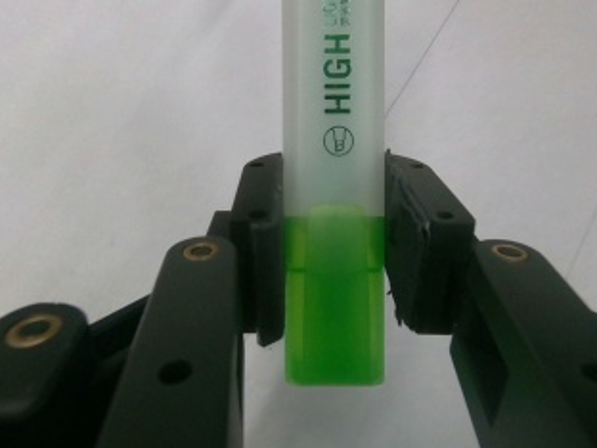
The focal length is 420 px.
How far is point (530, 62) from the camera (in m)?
0.18
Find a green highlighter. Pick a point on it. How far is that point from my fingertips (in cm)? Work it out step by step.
Where the fingertips would meet: at (322, 211), depth: about 10.8 cm
Green highlighter: at (333, 27), depth: about 8.7 cm
Ahead = object depth - fingertip depth = 8.7 - 10.8 = -2.1 cm
Right of the fingertips: about 0.1 cm
Down from the fingertips: about -3.8 cm
Distance = sqrt(ahead^2 + right^2 + down^2) = sqrt((-2.1)^2 + 0.1^2 + (-3.8)^2) = 4.3 cm
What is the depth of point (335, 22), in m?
0.09
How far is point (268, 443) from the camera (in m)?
0.14
